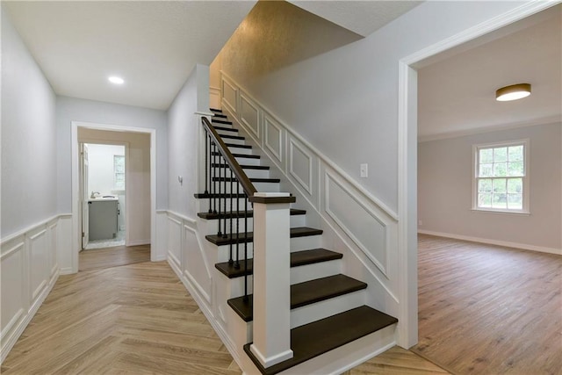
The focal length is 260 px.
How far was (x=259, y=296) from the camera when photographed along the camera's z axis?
1425 mm

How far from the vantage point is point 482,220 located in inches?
222

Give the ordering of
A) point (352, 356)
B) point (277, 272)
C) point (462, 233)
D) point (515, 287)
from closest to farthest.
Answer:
point (277, 272) → point (352, 356) → point (515, 287) → point (462, 233)

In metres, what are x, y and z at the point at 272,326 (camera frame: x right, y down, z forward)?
(-0.04, 0.74, 1.40)

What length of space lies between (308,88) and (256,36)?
1743mm

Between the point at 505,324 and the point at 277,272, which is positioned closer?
the point at 277,272

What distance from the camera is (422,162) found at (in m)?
6.72

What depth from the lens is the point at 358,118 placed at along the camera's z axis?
7.30 ft

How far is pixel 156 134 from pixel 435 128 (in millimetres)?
5611

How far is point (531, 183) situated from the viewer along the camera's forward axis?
4.98m

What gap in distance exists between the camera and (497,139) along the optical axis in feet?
17.8

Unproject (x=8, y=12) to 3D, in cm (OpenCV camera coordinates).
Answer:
(-192, -123, 185)

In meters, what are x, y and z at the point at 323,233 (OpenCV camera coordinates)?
(0.41, 0.44, 2.55)

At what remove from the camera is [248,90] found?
413 cm

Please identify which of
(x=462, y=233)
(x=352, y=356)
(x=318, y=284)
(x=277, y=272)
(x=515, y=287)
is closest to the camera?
(x=277, y=272)

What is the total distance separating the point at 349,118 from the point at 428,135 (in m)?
5.14

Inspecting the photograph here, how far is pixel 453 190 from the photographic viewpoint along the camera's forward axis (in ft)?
20.2

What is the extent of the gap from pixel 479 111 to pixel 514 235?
8.81 ft

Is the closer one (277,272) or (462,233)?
(277,272)

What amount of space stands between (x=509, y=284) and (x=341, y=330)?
280 centimetres

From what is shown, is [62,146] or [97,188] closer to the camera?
[62,146]

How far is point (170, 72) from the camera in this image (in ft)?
9.37

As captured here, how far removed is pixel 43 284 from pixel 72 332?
3.15 feet
